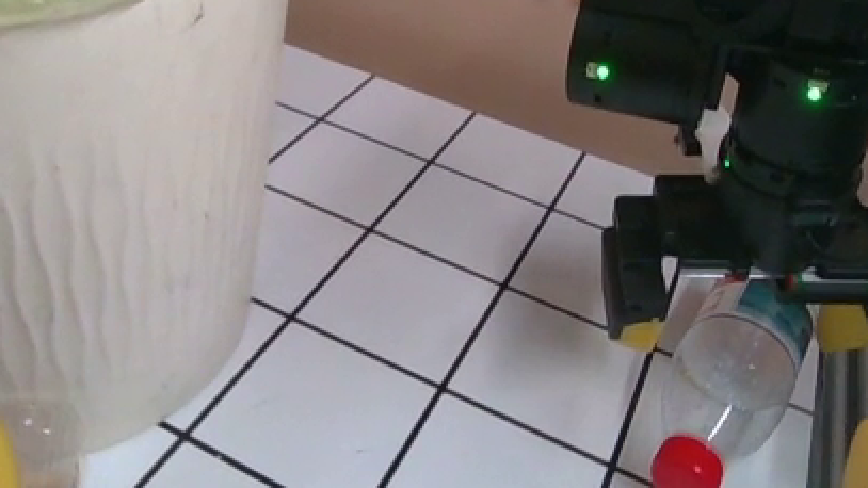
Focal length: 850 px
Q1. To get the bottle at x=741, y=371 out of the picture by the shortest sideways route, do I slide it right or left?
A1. right

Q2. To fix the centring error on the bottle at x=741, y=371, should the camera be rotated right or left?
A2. right

